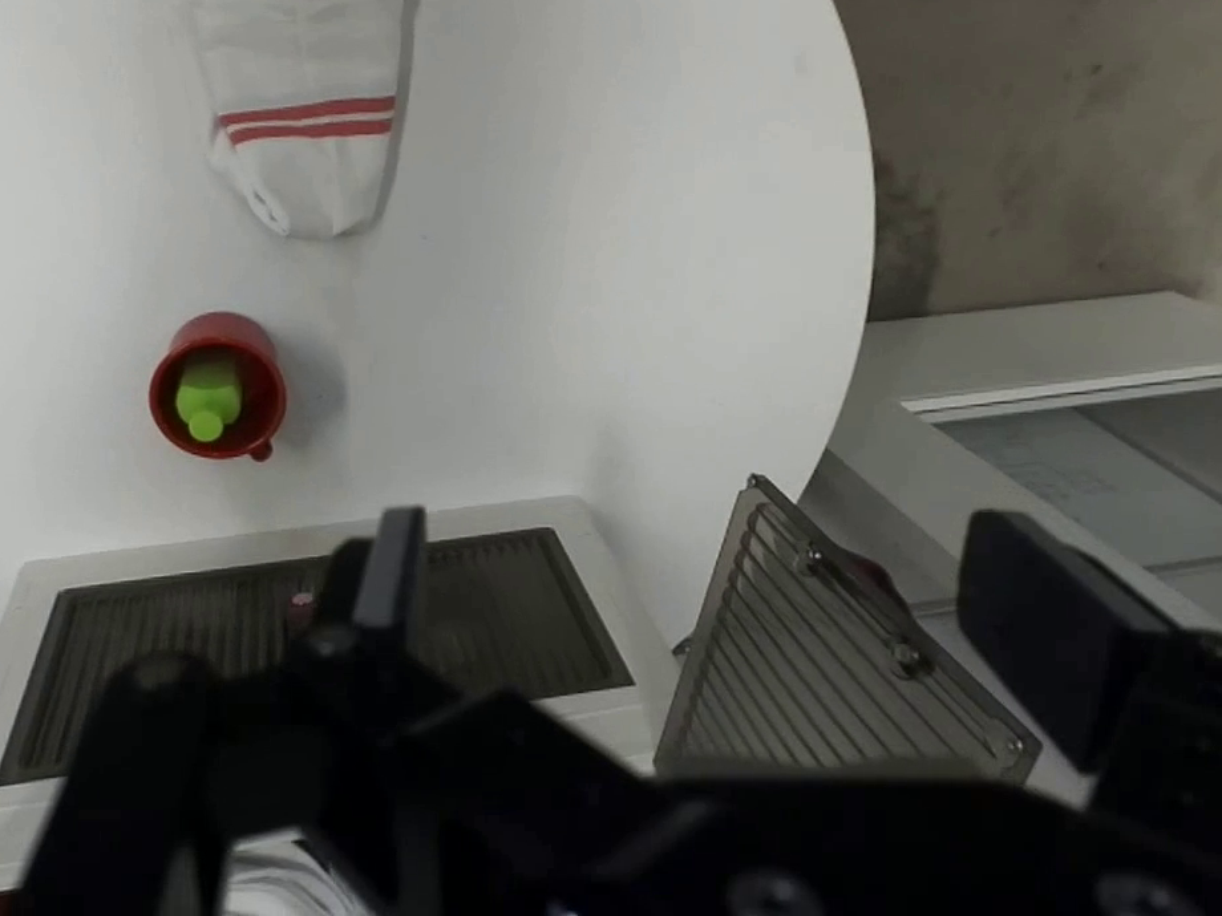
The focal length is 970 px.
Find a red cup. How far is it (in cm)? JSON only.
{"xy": [222, 333], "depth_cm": 72.4}
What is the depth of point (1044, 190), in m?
1.603
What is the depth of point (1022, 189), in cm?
159.7
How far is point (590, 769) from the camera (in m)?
0.088
